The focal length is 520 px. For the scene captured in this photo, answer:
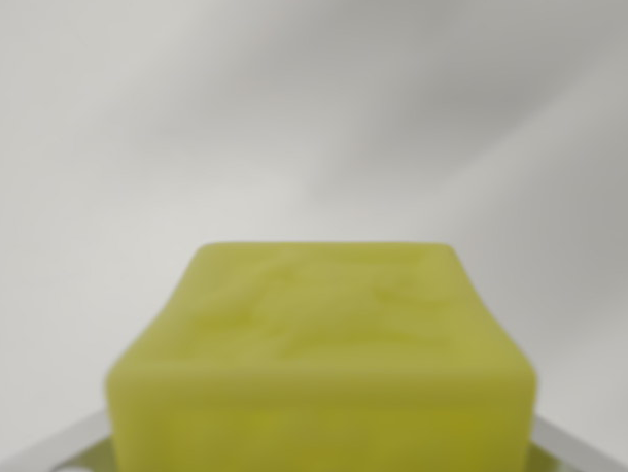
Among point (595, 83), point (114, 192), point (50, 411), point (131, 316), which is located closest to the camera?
point (595, 83)

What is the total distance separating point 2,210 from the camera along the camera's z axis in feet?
0.910

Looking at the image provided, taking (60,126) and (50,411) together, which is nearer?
(60,126)

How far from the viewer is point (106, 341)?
0.977 ft

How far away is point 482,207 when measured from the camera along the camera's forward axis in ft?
0.873

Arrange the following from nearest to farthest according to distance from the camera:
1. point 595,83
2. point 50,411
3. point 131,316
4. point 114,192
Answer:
point 595,83 < point 114,192 < point 131,316 < point 50,411

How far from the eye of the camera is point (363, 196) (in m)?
0.267

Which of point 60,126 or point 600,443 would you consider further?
point 600,443

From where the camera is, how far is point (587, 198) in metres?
0.263

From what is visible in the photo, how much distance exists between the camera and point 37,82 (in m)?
0.257

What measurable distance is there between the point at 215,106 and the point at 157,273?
95 mm

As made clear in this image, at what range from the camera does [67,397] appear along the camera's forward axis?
31.0 cm

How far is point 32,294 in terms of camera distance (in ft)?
0.954

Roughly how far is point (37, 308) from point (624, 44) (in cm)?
32.7

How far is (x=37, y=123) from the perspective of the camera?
10.34 inches

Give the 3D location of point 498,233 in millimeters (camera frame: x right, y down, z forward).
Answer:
(96, -1, 270)

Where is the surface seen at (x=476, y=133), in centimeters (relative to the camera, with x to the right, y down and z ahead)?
(8.0, -5.0, 25.5)

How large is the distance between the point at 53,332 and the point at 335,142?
19.0 cm

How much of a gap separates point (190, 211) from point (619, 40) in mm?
222

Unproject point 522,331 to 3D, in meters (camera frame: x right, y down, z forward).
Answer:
(0.115, 0.052, 0.285)

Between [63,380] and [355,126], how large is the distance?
0.221 m

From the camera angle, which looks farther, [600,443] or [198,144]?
[600,443]

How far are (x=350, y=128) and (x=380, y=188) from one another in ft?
0.111
